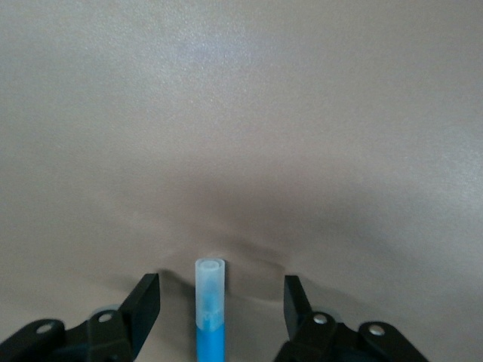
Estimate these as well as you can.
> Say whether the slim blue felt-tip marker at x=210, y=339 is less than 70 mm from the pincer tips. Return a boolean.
True
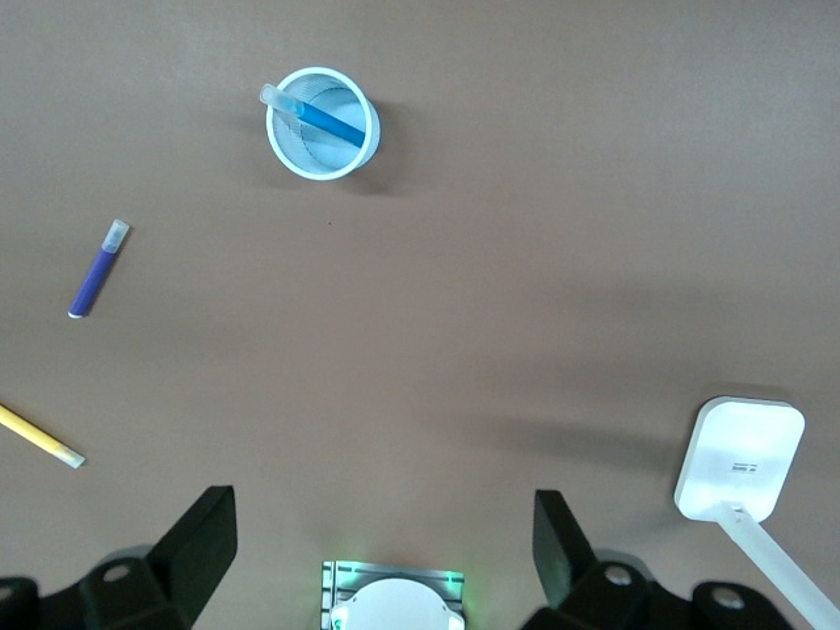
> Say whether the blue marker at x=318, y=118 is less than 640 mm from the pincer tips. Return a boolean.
True
